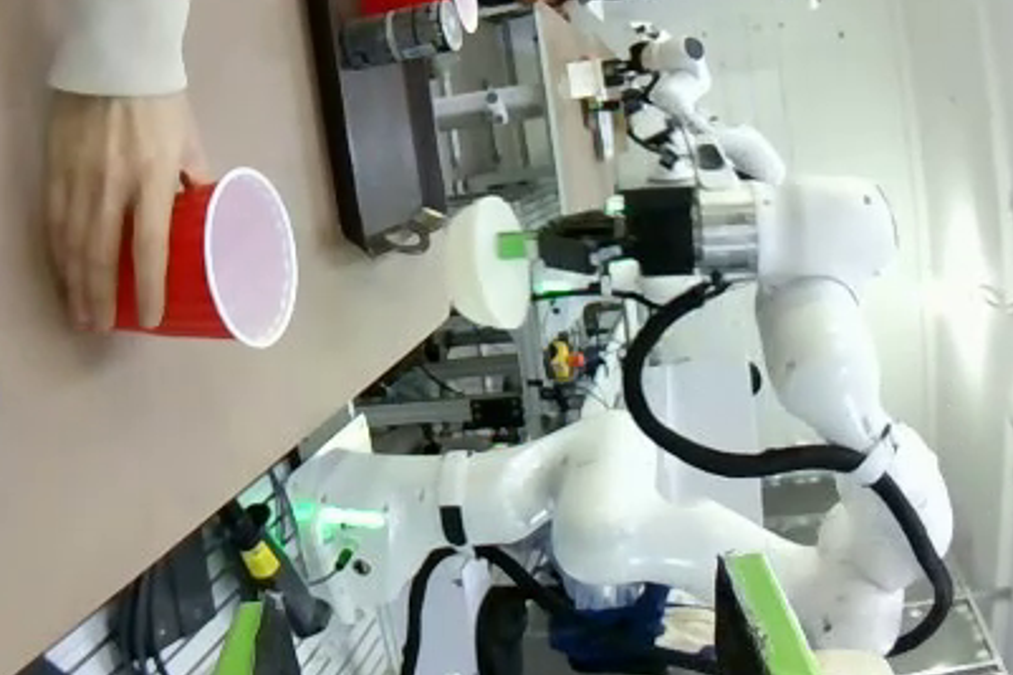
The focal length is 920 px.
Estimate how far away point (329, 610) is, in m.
1.00
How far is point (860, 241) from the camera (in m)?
0.73
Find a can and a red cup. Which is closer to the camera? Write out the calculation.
Can: pixel (420, 31), depth: about 85.8 cm
Red cup: pixel (236, 264), depth: about 50.2 cm
Comparison: 50.2 < 85.8
Answer: red cup
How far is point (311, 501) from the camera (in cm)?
102.4
